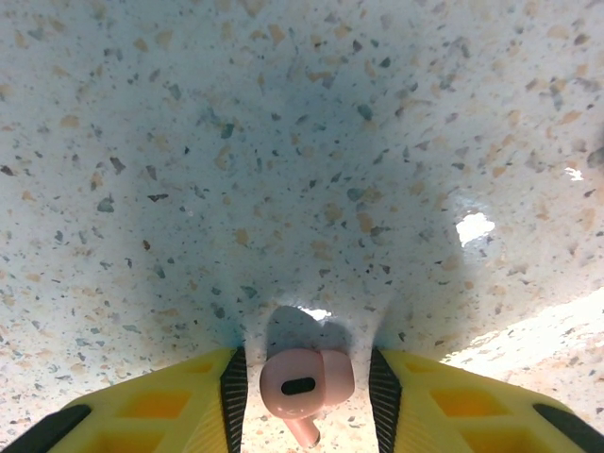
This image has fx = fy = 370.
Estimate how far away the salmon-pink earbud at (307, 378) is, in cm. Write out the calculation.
True size ≈ 1.8 cm
Edges: (281, 417), (328, 350)
Size in pixels = √((328 - 281)² + (417 - 350)²) = 82 px
Depth = focal length × true size / size in pixels = 370 × 1.8 / 82 = 8.1 cm
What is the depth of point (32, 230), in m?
0.08
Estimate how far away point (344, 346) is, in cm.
9.0
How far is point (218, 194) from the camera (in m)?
0.08
